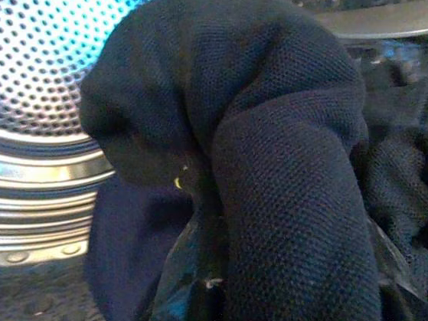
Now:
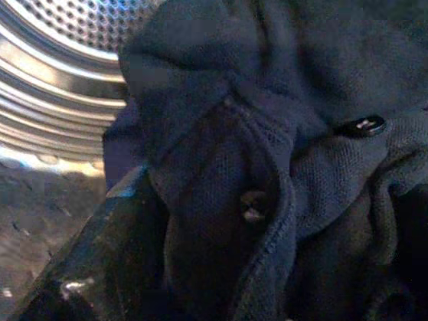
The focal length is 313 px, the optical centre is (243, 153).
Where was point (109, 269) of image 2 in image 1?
on the gripper
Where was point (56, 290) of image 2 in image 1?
on the gripper
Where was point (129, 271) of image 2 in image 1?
on the gripper
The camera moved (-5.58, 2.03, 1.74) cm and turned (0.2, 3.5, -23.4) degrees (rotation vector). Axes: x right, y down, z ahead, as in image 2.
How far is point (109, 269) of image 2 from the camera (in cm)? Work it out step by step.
Same point in image 1: it moves with the camera, so can't triangulate
Depth by eye ≈ 5.7 cm
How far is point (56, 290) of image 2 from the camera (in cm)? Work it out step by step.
Same point in image 1: it moves with the camera, so can't triangulate
Depth by eye ≈ 5.1 cm
